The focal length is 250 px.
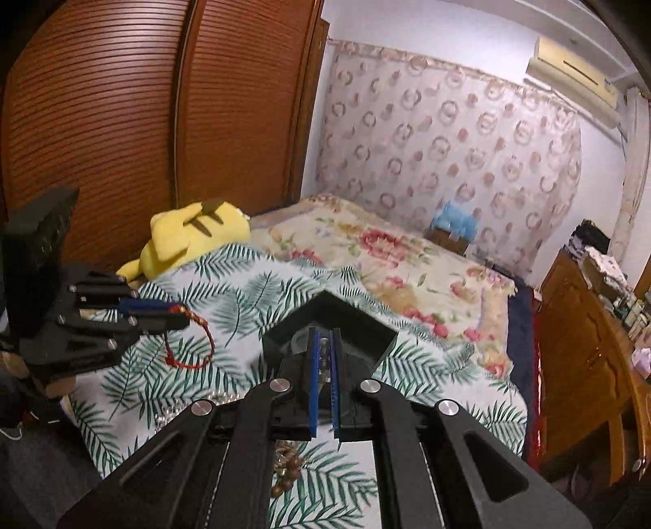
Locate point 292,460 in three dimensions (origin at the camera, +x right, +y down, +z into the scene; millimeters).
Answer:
(-33, 192, 207)

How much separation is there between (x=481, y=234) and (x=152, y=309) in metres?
2.181

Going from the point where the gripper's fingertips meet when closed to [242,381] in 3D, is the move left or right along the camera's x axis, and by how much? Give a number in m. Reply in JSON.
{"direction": "left", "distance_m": 0.106}

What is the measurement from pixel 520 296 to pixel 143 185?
182.1cm

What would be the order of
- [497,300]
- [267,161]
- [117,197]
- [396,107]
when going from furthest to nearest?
[396,107] → [267,161] → [497,300] → [117,197]

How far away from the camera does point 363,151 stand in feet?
6.569

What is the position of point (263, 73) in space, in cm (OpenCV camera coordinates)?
(-28.0, -92.5, 85.7)

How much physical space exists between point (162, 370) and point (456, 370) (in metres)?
0.436

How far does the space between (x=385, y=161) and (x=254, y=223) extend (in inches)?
55.92

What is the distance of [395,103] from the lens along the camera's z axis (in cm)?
166.4

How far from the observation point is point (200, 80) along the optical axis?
0.639 m

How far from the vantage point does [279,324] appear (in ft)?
1.017

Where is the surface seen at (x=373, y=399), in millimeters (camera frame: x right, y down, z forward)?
(16, 40, 72)

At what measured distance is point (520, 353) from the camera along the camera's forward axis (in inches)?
28.97

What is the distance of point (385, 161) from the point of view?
76.75 inches

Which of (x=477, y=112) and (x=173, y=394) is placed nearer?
(x=173, y=394)

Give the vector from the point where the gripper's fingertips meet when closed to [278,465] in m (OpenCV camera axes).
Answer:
(-0.049, 0.167, 0.077)

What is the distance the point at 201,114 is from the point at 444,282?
126.9 cm

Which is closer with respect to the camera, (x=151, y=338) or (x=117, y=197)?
(x=151, y=338)

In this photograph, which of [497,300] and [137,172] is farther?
[497,300]

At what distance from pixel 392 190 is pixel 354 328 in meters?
1.943

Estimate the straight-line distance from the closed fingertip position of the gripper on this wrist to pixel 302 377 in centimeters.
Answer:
4.6

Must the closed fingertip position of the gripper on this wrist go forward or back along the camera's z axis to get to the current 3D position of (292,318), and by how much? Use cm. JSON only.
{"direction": "forward", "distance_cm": 20.0}

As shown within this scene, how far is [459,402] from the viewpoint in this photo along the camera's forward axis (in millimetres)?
293

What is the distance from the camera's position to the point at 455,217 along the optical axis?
1.807 meters

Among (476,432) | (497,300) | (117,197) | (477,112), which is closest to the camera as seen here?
(476,432)

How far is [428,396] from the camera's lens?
0.991 ft
